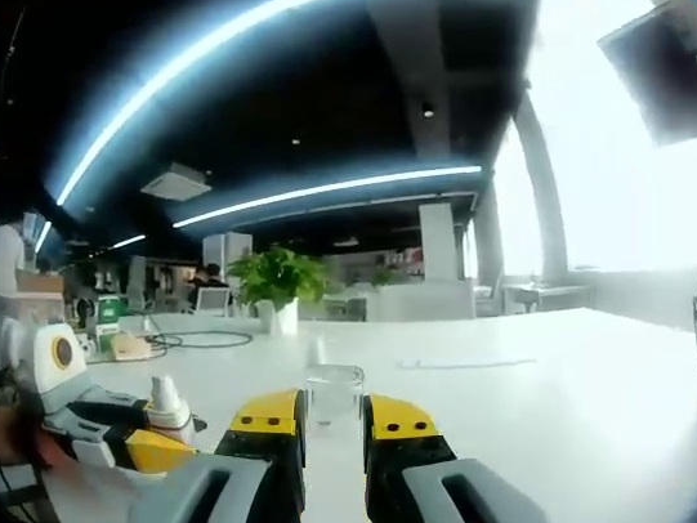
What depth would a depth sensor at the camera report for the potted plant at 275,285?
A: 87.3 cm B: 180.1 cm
A
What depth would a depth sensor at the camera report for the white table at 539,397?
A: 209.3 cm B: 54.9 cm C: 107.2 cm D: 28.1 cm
D
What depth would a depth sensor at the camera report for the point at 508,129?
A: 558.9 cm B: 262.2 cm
B
